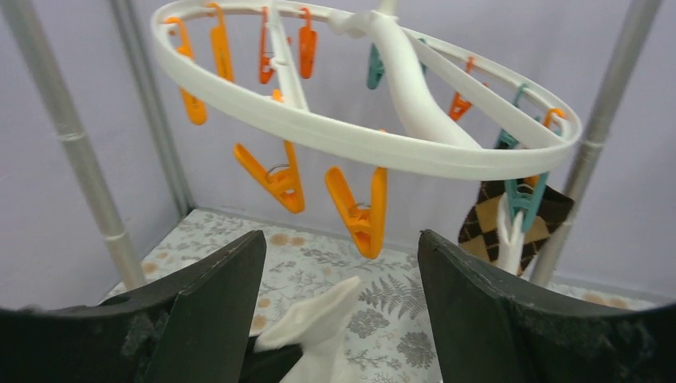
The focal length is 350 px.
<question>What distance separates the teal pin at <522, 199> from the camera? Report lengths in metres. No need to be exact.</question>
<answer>0.25 metres</answer>
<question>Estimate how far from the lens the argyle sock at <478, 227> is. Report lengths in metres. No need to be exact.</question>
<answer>0.37 metres</answer>
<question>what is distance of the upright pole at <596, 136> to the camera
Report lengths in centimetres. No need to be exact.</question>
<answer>34 centimetres</answer>
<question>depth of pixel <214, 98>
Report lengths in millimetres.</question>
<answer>170 millimetres</answer>
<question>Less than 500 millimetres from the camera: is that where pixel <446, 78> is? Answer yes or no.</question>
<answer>Yes</answer>
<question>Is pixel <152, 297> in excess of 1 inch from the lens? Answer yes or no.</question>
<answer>Yes</answer>
